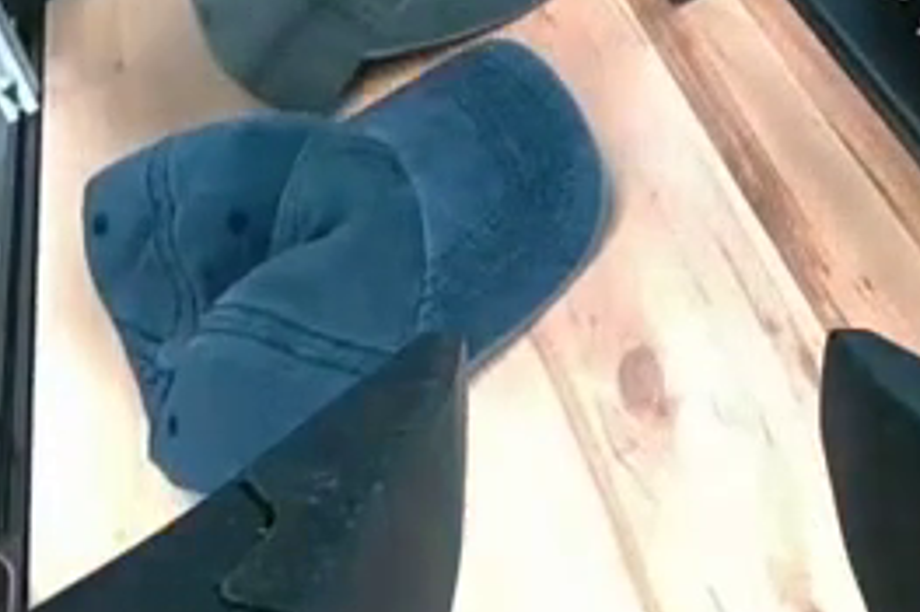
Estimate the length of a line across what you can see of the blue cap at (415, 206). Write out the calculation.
Actual size ≈ 22.1 cm
Edge pixels: (124, 344), (585, 126)
Apparent size = √((585 − 124)² + (344 − 126)²) = 510 px
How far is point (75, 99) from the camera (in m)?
0.643
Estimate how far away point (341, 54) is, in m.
0.562
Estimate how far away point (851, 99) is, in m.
0.458
